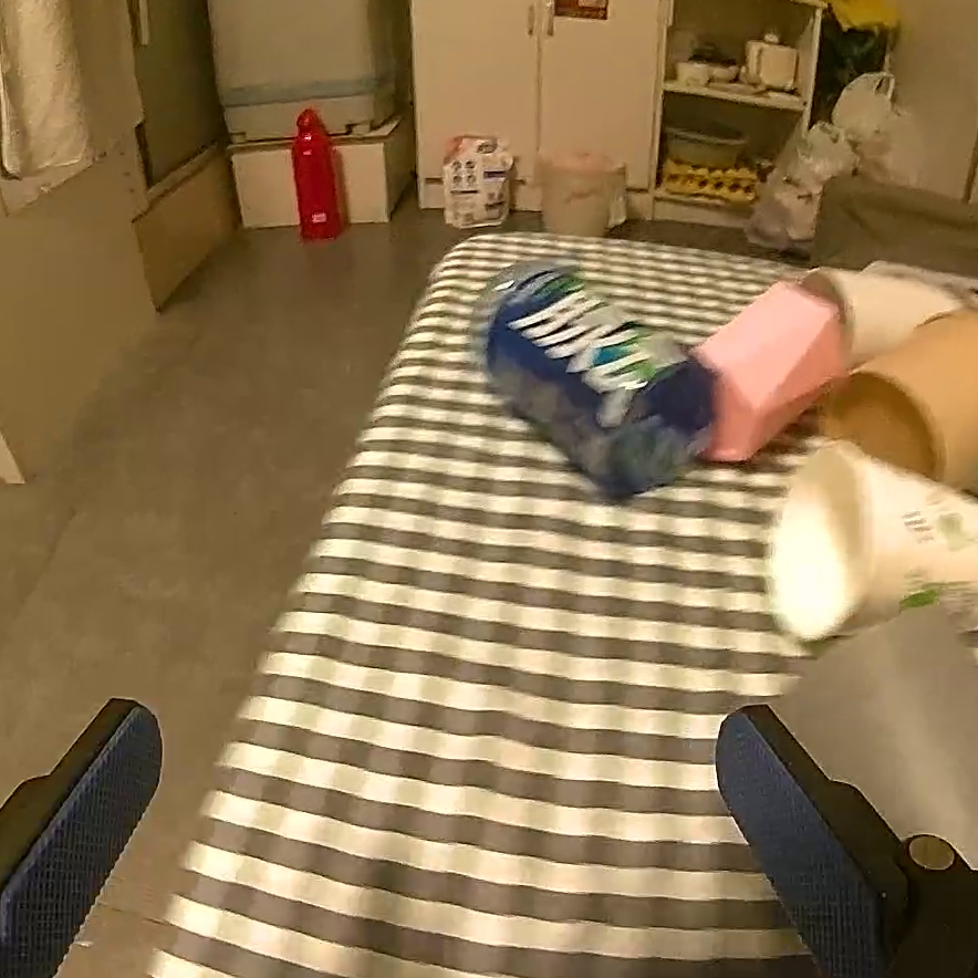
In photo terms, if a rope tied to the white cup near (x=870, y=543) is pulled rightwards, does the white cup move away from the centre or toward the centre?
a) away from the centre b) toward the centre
a

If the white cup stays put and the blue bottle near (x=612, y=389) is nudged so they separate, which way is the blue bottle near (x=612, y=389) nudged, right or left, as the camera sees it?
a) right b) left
b

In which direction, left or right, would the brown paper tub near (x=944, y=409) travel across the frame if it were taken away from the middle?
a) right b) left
a

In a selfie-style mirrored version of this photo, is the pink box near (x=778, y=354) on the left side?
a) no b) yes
b

